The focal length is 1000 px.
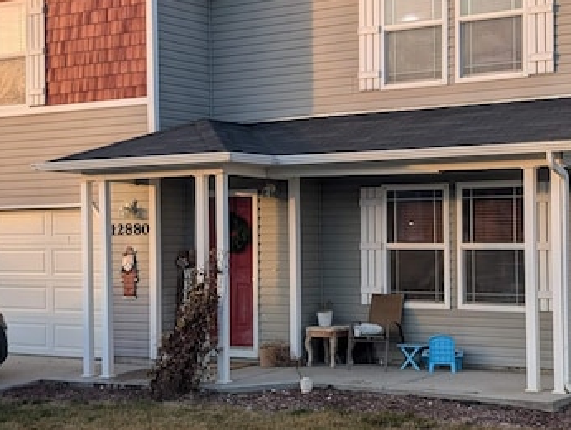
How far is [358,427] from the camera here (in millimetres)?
8252

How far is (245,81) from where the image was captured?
498 inches

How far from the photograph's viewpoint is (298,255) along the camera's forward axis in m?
11.6

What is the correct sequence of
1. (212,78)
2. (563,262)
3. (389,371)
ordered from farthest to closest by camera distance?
1. (212,78)
2. (389,371)
3. (563,262)

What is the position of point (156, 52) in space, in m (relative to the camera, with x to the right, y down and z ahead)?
(-1.55, -1.97, 12.13)

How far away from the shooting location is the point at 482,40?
10.9 metres

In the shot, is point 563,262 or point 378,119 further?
point 378,119

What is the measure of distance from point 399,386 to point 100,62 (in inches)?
222

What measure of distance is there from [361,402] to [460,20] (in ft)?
14.5

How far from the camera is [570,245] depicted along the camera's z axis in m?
10.3

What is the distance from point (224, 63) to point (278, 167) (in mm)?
2625

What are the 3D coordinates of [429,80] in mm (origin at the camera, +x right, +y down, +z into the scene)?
(1635, -1532, 11278)

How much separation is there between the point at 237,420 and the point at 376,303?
10.5 feet

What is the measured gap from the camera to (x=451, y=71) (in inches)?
437

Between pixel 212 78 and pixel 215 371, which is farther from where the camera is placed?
pixel 212 78

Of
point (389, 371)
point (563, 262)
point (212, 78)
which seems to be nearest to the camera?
point (563, 262)

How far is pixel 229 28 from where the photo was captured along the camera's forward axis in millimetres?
12818

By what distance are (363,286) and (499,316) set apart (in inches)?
67.0

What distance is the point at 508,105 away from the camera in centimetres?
1061

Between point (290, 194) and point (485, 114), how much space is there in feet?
8.19

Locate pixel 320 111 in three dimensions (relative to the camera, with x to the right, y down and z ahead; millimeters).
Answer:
(421, -1249, 12053)

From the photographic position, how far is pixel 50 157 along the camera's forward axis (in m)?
13.0

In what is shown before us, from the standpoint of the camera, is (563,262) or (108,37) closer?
(563,262)
